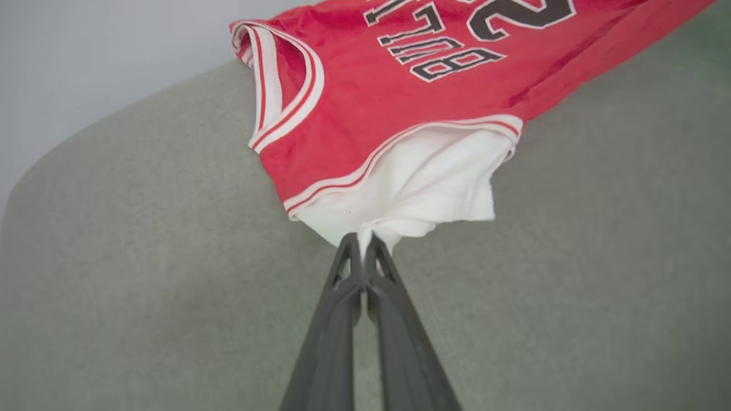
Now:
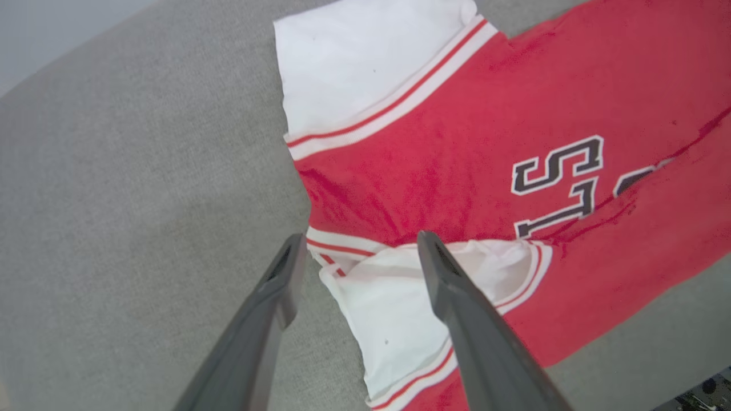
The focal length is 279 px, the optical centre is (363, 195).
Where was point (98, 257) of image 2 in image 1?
[141, 280]
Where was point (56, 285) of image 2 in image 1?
[91, 310]
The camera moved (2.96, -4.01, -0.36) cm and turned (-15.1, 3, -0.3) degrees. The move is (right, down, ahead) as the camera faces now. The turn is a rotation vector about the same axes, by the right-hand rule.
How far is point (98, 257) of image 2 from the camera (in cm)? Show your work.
In image 1: (141, 280)
Lens distortion: too large to triangulate
Estimated depth ~ 21.4 cm
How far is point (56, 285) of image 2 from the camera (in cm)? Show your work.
In image 1: (91, 310)
Lens distortion: too large to triangulate
Estimated depth ~ 21.3 cm
